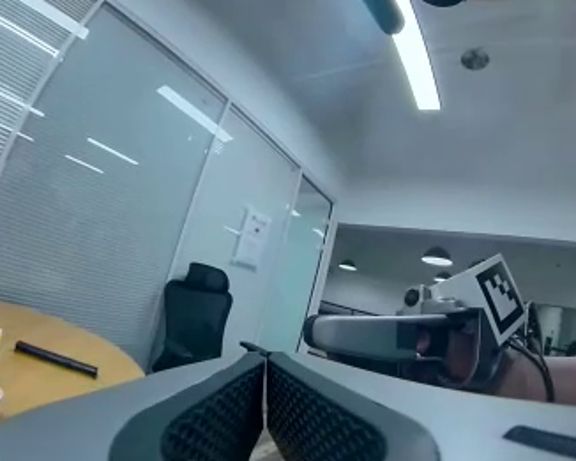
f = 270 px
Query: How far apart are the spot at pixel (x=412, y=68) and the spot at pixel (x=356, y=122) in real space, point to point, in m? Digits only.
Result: 1.3
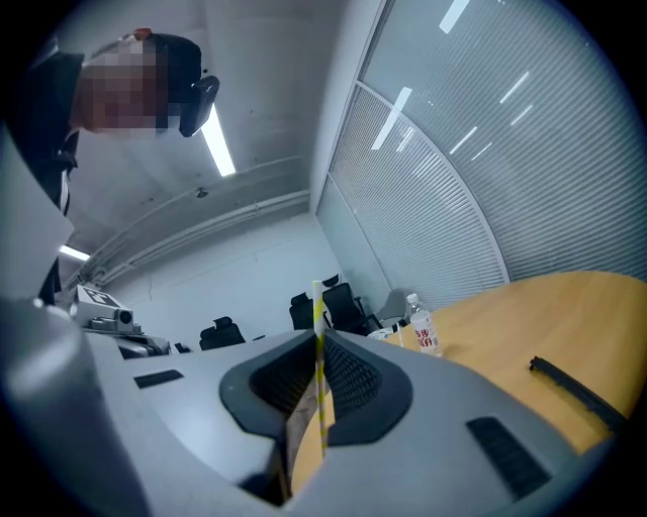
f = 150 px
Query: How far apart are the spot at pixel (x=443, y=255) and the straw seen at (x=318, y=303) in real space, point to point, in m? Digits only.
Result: 1.1
